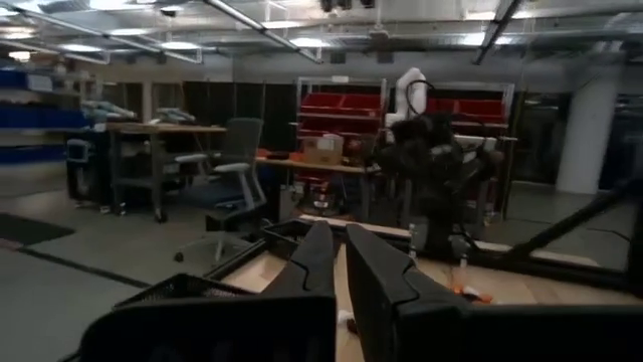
Compared with the spot at (79, 265), is the spot at (237, 72) farther from the camera? Answer yes or no. yes
Compared with the spot at (35, 158), is the spot at (193, 189) farther from the camera? Answer yes or no. no
What's the as-the-crow-flies distance from the spot at (237, 72) to the spot at (539, 133)? A rough figure will do. 15 ft
The spot at (342, 91) — depth? A rough figure will do. 14 ft
